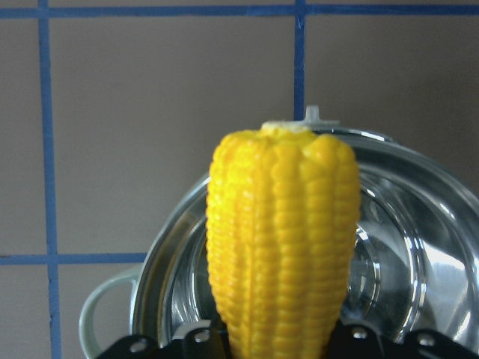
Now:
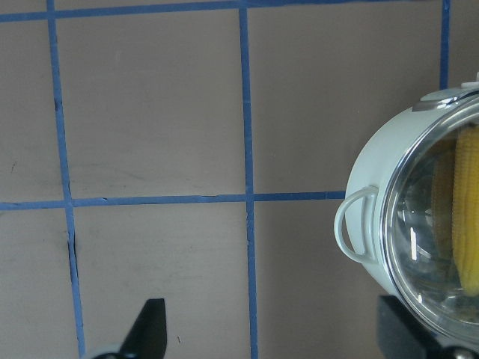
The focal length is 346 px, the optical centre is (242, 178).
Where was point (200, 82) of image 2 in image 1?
out of view
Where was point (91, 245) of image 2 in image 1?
out of view
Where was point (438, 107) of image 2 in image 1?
hidden
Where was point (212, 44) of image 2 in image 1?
[3, 60]
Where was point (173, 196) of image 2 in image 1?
out of view
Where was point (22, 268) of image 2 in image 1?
out of view
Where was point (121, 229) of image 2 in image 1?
out of view
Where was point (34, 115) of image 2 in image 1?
out of view
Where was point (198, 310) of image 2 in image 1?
out of view
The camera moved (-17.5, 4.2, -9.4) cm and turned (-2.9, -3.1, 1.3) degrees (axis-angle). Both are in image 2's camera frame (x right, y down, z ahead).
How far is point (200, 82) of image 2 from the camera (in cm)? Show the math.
Same point in image 1: out of view, so can't triangulate
Estimated depth ≈ 43.3 cm
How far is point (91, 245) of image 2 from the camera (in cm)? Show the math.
Same point in image 1: out of view, so can't triangulate
Estimated depth ≈ 46.2 cm
